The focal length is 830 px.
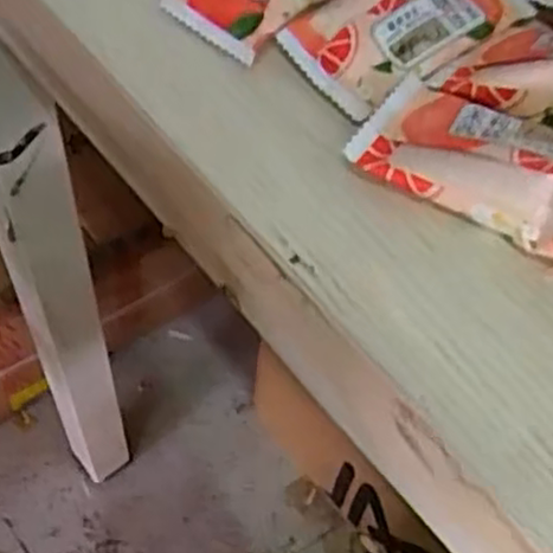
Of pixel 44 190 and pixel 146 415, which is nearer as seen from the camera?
pixel 44 190

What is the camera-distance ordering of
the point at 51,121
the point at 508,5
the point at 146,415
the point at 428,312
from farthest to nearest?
the point at 146,415 > the point at 51,121 > the point at 508,5 > the point at 428,312

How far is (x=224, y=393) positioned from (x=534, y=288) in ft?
2.62

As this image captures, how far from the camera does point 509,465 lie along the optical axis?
196 millimetres

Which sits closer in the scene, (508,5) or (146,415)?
(508,5)

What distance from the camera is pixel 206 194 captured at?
23.7cm

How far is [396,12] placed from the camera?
0.26 metres

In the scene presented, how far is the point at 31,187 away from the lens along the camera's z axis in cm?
52.4

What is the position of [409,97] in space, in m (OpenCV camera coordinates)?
(0.037, -0.050, 0.253)

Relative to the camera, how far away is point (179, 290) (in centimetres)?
98.0

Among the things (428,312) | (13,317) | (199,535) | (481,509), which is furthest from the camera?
(199,535)

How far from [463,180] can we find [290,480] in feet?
2.48

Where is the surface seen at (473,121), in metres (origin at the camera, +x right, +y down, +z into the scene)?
(0.053, -0.041, 0.244)

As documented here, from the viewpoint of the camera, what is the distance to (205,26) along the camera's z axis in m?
0.27

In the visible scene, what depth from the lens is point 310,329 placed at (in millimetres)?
227

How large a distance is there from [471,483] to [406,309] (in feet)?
0.16

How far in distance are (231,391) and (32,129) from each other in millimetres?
562

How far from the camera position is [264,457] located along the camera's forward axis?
0.96m

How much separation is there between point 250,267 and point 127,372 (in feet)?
2.62

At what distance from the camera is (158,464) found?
92.4 centimetres

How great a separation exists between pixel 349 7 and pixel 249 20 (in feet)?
0.10

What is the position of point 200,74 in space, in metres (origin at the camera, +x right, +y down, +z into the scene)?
(-0.024, -0.062, 0.266)

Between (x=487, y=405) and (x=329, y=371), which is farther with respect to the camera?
(x=329, y=371)
